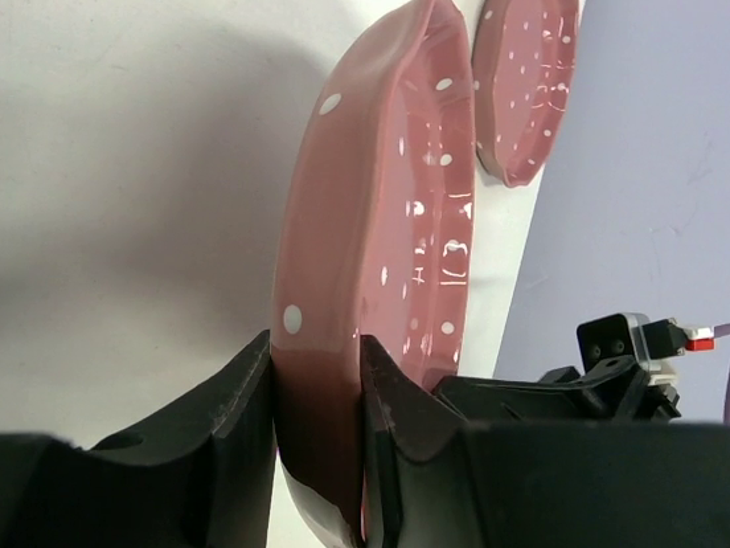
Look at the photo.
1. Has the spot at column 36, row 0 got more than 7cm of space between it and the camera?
yes
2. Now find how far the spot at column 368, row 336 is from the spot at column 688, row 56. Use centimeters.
about 62.0cm
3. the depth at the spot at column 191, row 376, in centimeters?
about 22.9cm
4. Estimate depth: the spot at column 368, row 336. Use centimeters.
about 13.9cm
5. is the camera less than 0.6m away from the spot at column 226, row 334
yes
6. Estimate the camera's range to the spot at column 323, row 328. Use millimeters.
about 112mm
